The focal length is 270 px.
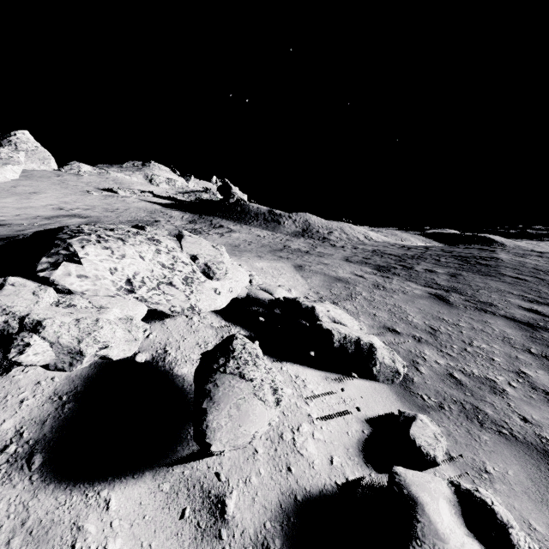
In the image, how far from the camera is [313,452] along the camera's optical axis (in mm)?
2096

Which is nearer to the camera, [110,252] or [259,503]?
[259,503]

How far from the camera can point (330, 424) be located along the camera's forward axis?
2.40m

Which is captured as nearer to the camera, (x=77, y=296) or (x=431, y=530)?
(x=431, y=530)

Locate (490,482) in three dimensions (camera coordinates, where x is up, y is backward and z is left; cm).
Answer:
(-170, -225, -177)

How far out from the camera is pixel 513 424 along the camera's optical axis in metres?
2.89

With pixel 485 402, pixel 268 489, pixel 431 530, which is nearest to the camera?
pixel 431 530

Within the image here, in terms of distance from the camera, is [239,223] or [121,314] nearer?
[121,314]

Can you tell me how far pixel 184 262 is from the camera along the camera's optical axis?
10.5 feet

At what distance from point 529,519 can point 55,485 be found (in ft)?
10.4

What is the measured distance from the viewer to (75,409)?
78.7 inches

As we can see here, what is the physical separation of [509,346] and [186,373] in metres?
5.14

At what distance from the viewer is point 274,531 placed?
5.17ft

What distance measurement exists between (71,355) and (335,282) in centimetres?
666

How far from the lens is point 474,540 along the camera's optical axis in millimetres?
1577

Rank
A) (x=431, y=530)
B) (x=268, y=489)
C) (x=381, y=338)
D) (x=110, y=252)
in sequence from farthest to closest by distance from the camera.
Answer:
(x=381, y=338)
(x=110, y=252)
(x=268, y=489)
(x=431, y=530)

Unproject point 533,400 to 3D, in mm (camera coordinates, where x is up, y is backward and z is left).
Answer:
(-1504, -3285, -3105)

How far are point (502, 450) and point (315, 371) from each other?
6.03ft

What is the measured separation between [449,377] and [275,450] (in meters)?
2.79

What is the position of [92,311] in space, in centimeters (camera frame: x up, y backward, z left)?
(-26, -189, 126)

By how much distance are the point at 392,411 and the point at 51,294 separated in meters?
3.21

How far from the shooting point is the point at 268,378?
2.29 meters

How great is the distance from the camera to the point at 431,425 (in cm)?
251
